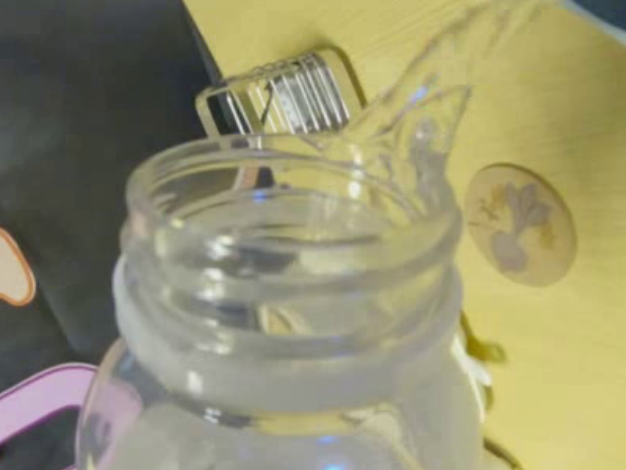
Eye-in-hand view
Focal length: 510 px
Farther one, point 550,328 or point 43,16?
[a] point 43,16 [b] point 550,328
[a] point 43,16
If I'm looking through this camera, how far away is point 30,268?
[a] 111.4 inches [b] 51.1 inches [c] 23.4 inches [d] 10.7 inches
[c] 23.4 inches
Camera-to-point 43,151 range?
[a] 7.2 inches [b] 10.7 inches [c] 15.9 inches [d] 23.5 inches
[d] 23.5 inches
Need the closer of point 526,32 and point 545,309 to the camera.
[a] point 526,32 [b] point 545,309
[a] point 526,32
Depth estimate for point 559,279, please.
[a] 8.2 inches [b] 4.0 inches [c] 5.7 inches [d] 11.6 inches
[d] 11.6 inches
distance from point 43,151 to point 43,16?
[a] 4.6 inches [b] 2.3 inches [c] 17.5 inches [d] 9.0 inches
[d] 9.0 inches
